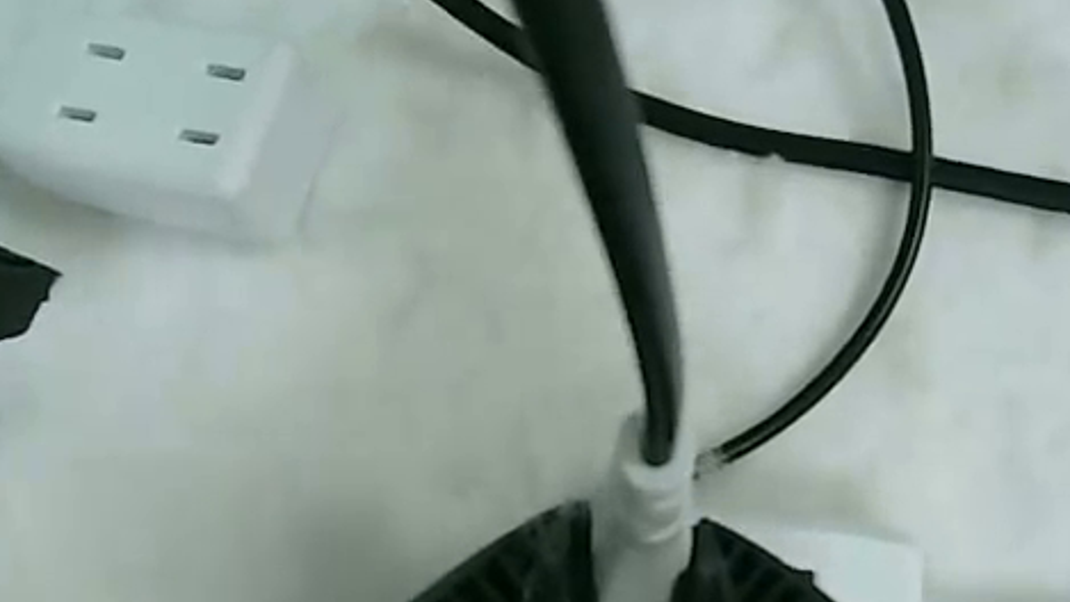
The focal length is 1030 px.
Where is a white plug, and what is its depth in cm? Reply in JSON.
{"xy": [172, 124], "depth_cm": 15.8}
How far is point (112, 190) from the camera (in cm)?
16.0
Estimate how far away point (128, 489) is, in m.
0.16
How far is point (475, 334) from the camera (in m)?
0.17
